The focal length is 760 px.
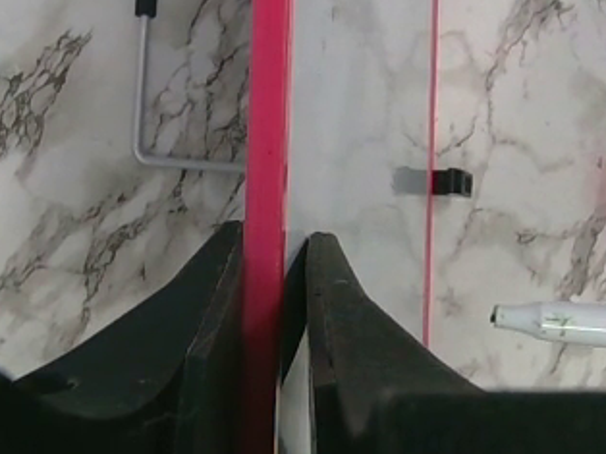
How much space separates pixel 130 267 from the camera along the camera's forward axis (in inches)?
14.08

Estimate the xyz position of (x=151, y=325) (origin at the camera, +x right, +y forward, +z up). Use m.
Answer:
(-0.019, 0.095, -0.012)

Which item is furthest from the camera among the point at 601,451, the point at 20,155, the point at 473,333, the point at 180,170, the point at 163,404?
the point at 473,333

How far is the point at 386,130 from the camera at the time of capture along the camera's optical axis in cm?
24.1

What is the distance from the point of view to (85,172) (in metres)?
0.348

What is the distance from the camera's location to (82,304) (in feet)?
1.151

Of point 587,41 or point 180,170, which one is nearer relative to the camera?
point 180,170

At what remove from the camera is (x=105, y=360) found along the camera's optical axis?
0.276 feet

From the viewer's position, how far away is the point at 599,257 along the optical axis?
0.455 m

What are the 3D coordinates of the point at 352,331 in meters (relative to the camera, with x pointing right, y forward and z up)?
(0.006, 0.095, -0.013)

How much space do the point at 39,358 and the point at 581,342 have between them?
26.2 cm

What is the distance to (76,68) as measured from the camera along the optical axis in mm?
344

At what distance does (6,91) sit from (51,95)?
0.063 ft

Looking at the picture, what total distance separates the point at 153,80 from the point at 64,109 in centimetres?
4.3

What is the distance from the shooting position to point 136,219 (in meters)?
0.357

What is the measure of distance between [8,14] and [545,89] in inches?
11.57

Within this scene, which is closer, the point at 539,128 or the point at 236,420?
the point at 236,420

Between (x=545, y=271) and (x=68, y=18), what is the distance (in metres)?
0.294

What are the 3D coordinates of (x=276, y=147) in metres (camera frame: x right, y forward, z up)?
(-0.004, 0.122, 0.013)

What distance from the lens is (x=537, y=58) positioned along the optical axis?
1.421 feet

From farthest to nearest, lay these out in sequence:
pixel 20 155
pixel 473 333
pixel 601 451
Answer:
pixel 473 333
pixel 20 155
pixel 601 451

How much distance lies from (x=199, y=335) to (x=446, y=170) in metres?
0.316

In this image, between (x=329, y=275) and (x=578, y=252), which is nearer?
(x=329, y=275)
